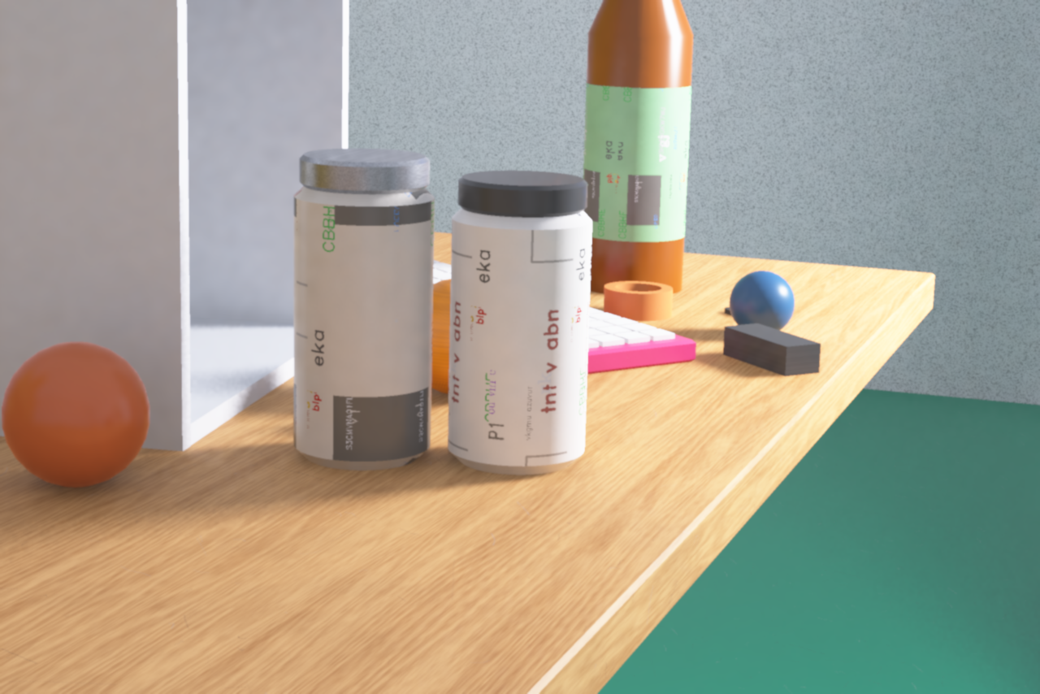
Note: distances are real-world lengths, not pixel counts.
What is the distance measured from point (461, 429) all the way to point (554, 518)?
0.298 feet

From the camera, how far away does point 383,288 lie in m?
0.904

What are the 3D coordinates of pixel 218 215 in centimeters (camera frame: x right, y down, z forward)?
(-18.9, -8.2, 120.6)

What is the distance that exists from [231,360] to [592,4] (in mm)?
3334

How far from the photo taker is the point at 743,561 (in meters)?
3.094

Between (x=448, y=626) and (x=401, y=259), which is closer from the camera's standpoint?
(x=448, y=626)

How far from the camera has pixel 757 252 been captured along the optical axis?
432.6cm

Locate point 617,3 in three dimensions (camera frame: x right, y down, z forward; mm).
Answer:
(69, -244, 1364)

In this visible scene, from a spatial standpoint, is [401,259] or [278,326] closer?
[401,259]

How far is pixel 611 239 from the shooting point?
1.387 m

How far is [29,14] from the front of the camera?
0.922 metres

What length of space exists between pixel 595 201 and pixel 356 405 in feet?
1.685

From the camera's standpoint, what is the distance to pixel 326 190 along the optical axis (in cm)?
90.0

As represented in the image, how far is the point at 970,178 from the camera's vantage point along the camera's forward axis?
4154mm

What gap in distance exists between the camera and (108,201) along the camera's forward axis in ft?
3.061

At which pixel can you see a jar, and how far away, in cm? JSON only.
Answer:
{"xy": [519, 321], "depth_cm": 90.4}

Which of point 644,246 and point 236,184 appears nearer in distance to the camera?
point 236,184

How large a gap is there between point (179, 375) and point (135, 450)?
0.245 feet
